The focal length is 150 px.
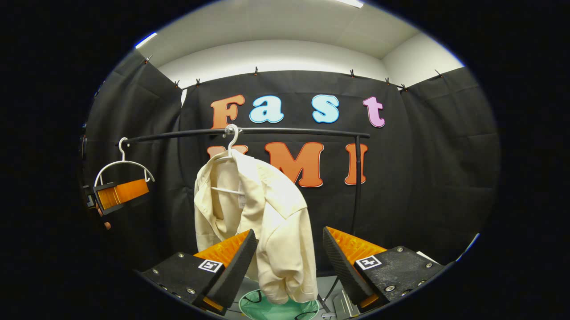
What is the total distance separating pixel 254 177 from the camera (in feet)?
1.032

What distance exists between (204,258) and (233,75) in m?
1.425

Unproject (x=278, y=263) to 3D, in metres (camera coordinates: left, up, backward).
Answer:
(0.015, -0.223, -0.213)

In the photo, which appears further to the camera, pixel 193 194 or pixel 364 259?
pixel 193 194

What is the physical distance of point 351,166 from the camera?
92.5 centimetres

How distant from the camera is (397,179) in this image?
89.4cm

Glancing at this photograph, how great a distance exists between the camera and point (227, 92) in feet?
3.272

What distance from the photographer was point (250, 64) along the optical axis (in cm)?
101.7

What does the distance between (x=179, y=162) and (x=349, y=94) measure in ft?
5.124

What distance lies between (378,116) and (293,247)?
3.805 ft

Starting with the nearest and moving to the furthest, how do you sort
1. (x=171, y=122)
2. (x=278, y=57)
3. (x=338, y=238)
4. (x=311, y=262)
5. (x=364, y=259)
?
(x=364, y=259)
(x=338, y=238)
(x=311, y=262)
(x=171, y=122)
(x=278, y=57)

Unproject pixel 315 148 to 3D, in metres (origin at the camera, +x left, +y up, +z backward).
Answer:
(-0.195, 0.115, -0.927)

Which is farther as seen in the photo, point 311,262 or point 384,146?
point 384,146

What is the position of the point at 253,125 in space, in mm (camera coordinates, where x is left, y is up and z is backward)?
(237, 316, -980)

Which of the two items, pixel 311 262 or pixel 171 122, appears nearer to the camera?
pixel 311 262

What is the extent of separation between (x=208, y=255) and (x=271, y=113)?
102.6 cm

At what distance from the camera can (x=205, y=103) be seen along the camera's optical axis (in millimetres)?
1001

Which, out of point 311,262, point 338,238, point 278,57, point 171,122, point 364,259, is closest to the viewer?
point 364,259

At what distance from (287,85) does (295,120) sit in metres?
0.366

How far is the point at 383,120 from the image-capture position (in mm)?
896

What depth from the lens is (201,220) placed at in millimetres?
402

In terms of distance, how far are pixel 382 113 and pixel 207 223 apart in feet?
4.533

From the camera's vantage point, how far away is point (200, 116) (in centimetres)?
100.3
